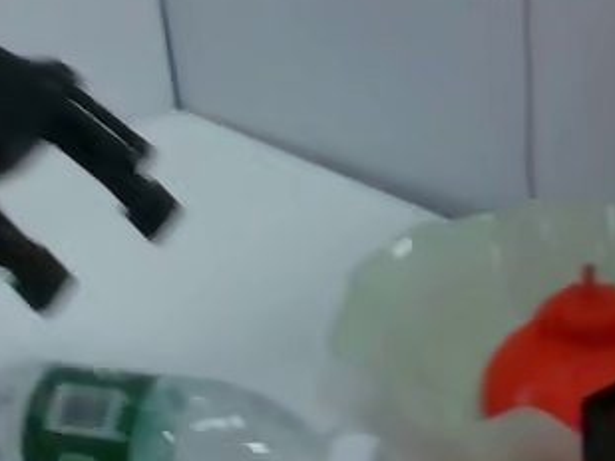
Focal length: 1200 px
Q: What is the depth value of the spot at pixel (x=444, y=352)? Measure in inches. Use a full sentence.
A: The camera sees the spot at pixel (x=444, y=352) at a depth of 23.8 in.
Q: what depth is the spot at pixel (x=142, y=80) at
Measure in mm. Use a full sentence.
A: The distance from the camera to the spot at pixel (x=142, y=80) is 1029 mm.
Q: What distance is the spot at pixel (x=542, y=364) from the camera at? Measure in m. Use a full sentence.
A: Along the camera's viewing axis, the spot at pixel (x=542, y=364) is 0.513 m out.
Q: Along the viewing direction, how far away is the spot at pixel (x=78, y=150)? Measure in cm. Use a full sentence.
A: Seen from the camera, the spot at pixel (x=78, y=150) lies at a depth of 43.6 cm.
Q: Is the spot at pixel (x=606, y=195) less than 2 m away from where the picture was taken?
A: Yes.
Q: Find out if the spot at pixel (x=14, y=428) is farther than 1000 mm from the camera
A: No.
